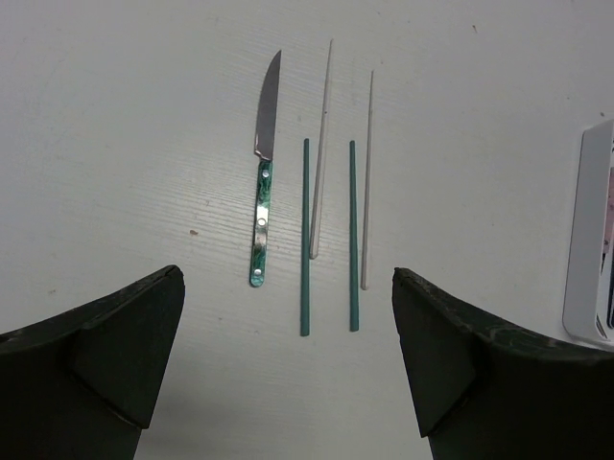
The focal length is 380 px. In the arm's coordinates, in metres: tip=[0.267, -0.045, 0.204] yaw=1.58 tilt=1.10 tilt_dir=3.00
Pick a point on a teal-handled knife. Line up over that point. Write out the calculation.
Teal-handled knife: pixel (267, 105)
Where the gripper would land: (233, 292)
Offset right in the image ≈ 0.025 m
Offset up in the image ≈ 0.180 m
Image right, in the arm's axes = (cos(yaw), sin(yaw)) = (cos(1.58), sin(1.58)) = (-0.009, 1.000)
Image up, in the arm's axes = (-sin(yaw), cos(yaw)) = (-1.000, -0.009)
Move = offset right · image right + offset up · image up = 0.025 · (-0.009, 1.000) + 0.180 · (-1.000, -0.009) = (-0.180, 0.023) m
Target = tip + move = (0.267, -0.045) + (-0.180, 0.023) = (0.087, -0.022) m
Length of the move = √((-0.180)² + 0.023²) = 0.181 m
Already lined up (within 0.02 m)? 0.181 ≥ 0.02, so no
